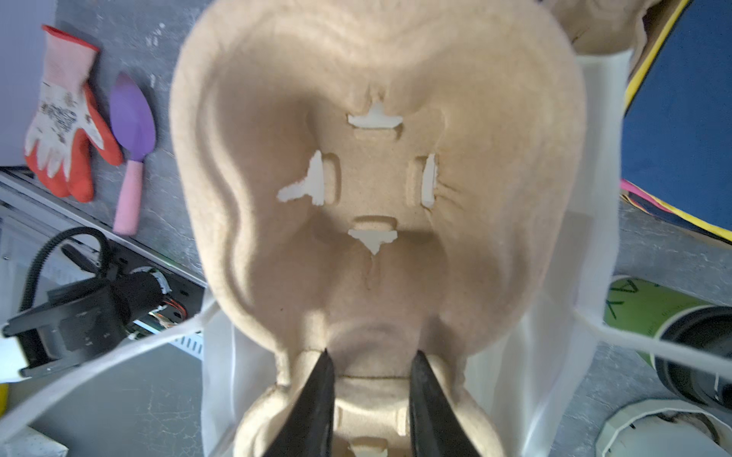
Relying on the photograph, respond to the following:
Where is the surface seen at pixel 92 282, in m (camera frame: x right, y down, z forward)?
(-0.334, 0.070, 0.309)

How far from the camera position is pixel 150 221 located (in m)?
0.402

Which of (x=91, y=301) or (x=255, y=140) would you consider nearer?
(x=255, y=140)

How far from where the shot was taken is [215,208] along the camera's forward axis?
0.071 m

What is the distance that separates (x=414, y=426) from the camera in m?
0.075

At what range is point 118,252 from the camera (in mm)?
410

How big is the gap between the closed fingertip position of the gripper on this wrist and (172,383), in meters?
0.543

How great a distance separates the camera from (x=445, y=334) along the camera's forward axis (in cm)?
8.4

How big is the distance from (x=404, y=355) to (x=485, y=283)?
3.4cm

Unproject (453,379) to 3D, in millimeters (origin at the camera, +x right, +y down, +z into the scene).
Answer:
(27, 48, 83)

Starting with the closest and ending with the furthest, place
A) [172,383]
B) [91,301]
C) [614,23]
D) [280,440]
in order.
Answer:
[280,440] < [614,23] < [91,301] < [172,383]

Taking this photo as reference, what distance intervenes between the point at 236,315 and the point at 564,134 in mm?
102

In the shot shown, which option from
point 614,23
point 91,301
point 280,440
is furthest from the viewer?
point 91,301

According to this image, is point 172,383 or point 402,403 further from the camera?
point 172,383

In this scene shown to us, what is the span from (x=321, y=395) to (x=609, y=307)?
383 millimetres

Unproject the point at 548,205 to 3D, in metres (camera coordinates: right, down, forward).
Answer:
(0.046, -0.004, 0.067)

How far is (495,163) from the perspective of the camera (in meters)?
0.074

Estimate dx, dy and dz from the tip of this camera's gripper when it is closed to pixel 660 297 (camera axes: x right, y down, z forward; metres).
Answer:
(0.299, 0.024, 0.169)

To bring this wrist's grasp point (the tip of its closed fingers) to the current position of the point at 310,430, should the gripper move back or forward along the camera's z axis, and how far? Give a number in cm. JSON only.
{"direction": "back", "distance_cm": 3.4}

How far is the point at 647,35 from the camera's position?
242 mm

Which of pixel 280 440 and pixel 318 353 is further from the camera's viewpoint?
pixel 318 353

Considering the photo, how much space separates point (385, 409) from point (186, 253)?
43.4 cm

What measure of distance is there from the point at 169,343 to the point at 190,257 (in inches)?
6.30

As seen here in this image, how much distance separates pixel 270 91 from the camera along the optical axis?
73 millimetres

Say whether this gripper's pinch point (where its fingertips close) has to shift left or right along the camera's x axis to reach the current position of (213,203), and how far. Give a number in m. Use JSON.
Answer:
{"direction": "left", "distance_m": 0.042}

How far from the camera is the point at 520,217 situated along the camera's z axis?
70 mm

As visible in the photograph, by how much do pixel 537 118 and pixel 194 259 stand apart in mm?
470
